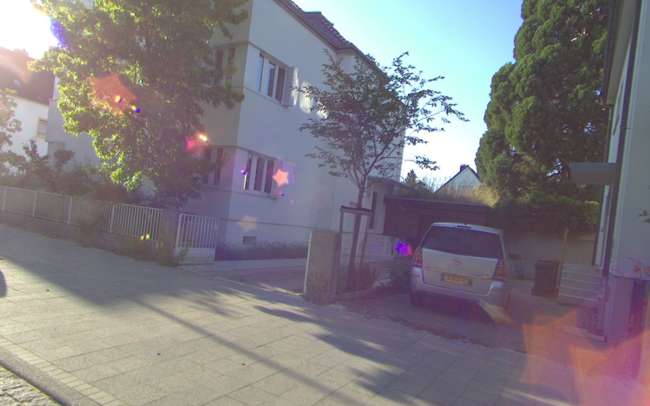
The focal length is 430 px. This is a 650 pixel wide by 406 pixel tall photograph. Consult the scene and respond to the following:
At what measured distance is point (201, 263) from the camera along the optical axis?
32.4 feet

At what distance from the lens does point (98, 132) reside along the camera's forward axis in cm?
1171

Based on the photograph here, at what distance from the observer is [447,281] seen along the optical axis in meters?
7.29

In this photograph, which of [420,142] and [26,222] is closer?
[420,142]

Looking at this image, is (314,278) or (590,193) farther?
(590,193)

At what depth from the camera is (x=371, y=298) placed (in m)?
8.14

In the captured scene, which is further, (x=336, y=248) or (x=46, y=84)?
(x=46, y=84)

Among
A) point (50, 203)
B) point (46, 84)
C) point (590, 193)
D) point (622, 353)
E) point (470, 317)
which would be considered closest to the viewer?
point (622, 353)

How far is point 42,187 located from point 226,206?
668cm

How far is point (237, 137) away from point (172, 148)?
8.76 feet

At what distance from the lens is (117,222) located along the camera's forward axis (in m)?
10.5

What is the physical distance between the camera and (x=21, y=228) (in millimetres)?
12455

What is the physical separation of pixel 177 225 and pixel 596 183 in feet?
39.4

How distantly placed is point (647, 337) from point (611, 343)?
1.96m

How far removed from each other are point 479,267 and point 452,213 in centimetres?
1327

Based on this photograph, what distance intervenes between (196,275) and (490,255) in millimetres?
5546

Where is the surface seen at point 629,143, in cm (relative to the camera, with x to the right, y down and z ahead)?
(562, -104, 798)

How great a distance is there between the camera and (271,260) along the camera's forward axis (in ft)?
42.6

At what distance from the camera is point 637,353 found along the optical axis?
5.09 meters

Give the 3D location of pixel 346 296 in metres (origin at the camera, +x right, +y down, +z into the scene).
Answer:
(0.39, 1.62, 7.62)

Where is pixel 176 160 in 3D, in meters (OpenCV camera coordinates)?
(-3.45, -0.94, 9.96)

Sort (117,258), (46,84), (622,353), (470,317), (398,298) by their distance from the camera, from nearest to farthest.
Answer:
(622,353) → (470,317) → (398,298) → (117,258) → (46,84)

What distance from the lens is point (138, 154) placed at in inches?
477
